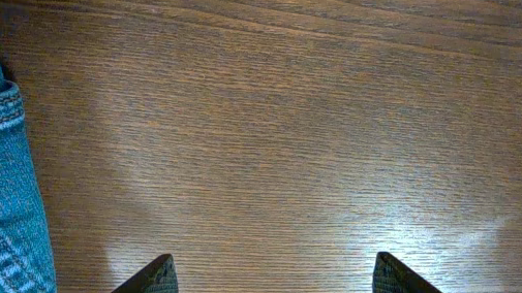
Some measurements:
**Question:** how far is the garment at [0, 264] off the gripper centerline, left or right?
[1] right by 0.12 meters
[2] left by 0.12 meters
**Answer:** 2

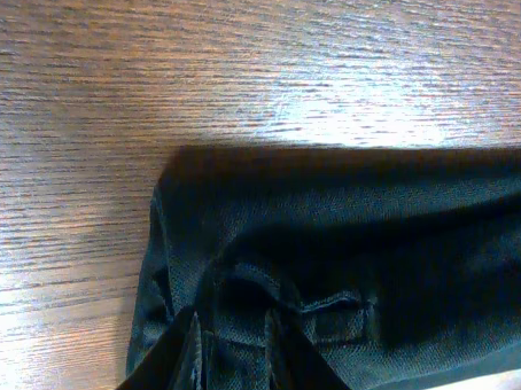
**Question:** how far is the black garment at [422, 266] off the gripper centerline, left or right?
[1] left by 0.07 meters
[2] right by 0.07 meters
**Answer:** 2

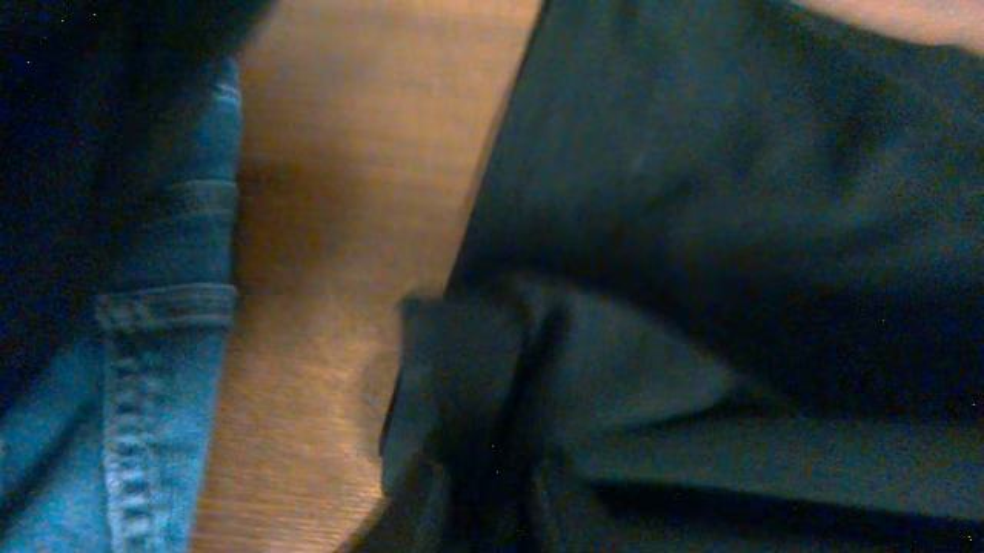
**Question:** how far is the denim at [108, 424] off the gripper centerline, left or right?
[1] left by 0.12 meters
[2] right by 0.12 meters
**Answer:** 1

